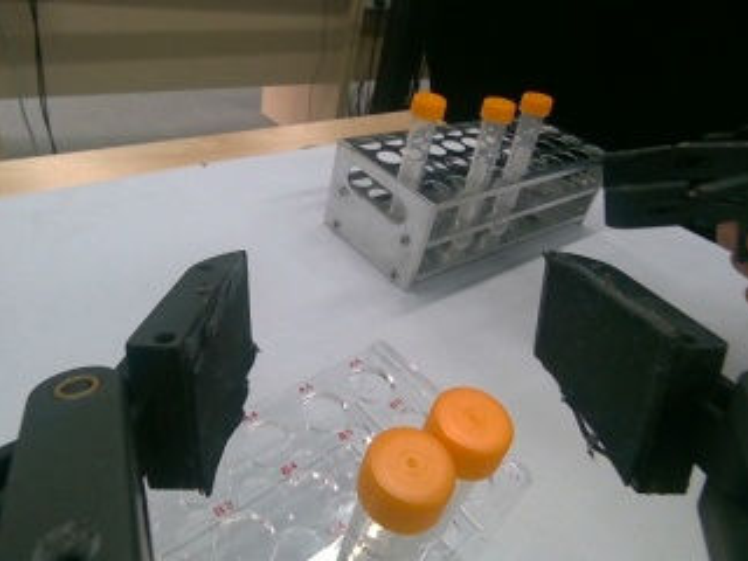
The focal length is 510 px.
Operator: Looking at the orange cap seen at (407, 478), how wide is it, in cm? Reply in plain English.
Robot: The width of the orange cap seen at (407, 478) is 1.9 centimeters.
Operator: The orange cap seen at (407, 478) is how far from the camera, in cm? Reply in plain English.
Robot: Seen from the camera, the orange cap seen at (407, 478) lies at a depth of 10.9 centimeters.
